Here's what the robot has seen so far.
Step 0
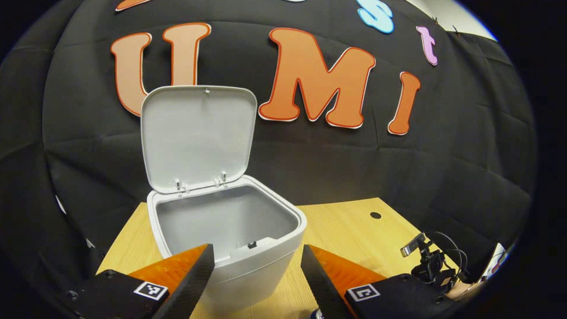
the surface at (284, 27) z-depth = 41.2 centimetres
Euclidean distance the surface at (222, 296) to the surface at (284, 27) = 71.3 centimetres
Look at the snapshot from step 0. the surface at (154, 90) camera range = 20.0 centimetres
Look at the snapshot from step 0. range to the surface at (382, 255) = 54.4 centimetres
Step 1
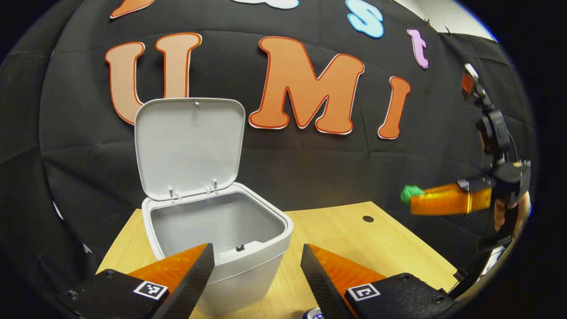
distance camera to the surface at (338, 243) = 64.4 centimetres
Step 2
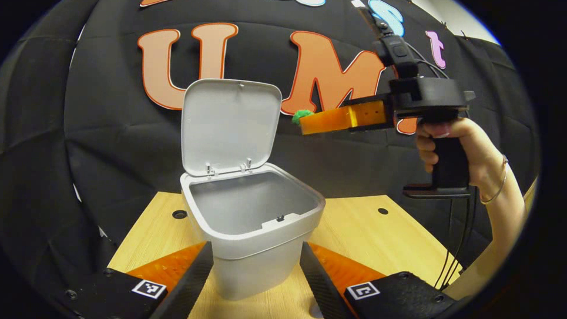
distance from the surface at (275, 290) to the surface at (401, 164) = 87.5 centimetres
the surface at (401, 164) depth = 86.4 centimetres
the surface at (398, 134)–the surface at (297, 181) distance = 64.8 centimetres
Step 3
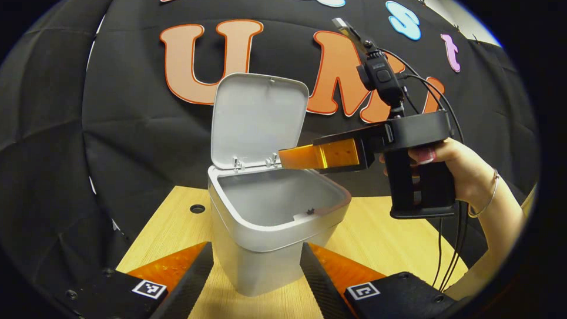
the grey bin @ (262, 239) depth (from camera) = 21.5 centimetres
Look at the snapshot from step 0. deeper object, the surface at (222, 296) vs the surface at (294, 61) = the surface at (294, 61)
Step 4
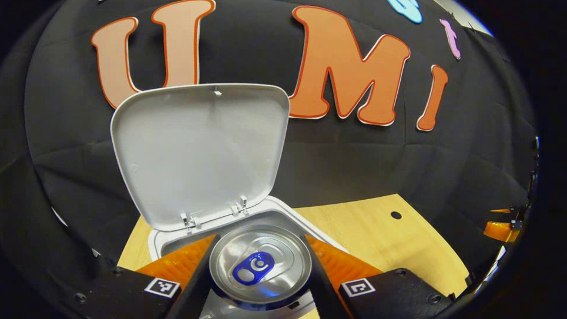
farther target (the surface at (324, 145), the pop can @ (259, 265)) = the surface at (324, 145)
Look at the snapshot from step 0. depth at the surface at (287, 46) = 43.9 centimetres
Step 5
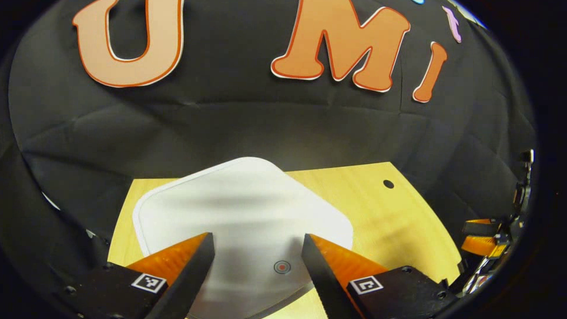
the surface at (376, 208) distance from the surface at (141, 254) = 82.2 centimetres
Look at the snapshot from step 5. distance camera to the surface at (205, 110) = 38.8 centimetres
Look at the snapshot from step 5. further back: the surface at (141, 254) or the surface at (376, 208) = the surface at (376, 208)
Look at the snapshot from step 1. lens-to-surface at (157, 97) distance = 40.9 centimetres
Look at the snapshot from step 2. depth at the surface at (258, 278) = 29.7 centimetres
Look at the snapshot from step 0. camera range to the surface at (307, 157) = 65.5 centimetres
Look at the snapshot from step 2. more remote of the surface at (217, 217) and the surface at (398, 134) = the surface at (398, 134)
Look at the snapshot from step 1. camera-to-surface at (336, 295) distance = 7.0 centimetres
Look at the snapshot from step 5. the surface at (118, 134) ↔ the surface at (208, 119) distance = 25.8 centimetres
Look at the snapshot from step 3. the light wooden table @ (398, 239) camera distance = 60.2 centimetres
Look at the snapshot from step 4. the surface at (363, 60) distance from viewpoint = 38.7 centimetres
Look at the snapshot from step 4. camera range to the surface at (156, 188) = 17.8 centimetres
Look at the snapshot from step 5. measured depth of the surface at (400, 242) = 52.1 centimetres
